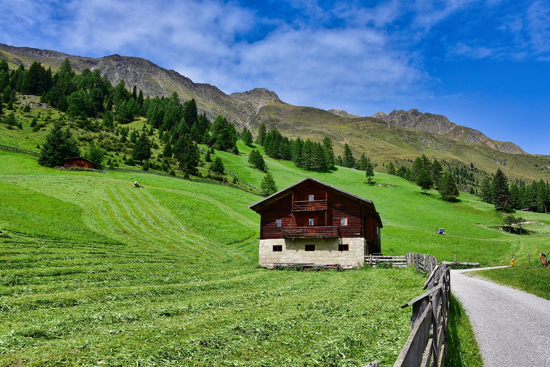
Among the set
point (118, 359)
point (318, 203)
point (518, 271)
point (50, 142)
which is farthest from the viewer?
point (50, 142)

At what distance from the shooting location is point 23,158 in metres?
77.2

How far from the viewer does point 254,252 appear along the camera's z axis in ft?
141

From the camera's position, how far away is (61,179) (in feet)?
204

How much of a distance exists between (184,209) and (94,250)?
28103mm

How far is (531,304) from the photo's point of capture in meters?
16.1

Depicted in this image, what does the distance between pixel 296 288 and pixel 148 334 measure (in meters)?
11.8

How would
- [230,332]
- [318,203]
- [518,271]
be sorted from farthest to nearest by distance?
1. [318,203]
2. [518,271]
3. [230,332]

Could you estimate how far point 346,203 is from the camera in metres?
37.0

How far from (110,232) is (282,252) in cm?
2194

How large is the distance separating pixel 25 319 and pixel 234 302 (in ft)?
26.5

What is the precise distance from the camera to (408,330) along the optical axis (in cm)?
1034

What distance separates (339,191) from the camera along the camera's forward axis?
3688 centimetres

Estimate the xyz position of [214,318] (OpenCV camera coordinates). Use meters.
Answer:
(-2.33, 5.18, 11.85)

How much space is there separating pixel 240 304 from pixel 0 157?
289 feet

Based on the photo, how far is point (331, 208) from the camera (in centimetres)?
3747

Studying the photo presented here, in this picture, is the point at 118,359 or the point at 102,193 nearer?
the point at 118,359

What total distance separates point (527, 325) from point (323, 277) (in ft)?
51.0

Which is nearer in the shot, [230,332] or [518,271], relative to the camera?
[230,332]

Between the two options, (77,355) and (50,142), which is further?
(50,142)

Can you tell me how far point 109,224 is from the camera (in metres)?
41.7

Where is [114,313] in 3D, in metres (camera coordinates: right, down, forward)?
(-6.20, 5.02, 11.97)

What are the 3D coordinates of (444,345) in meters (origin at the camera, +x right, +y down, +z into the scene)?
(4.76, 4.55, 8.69)
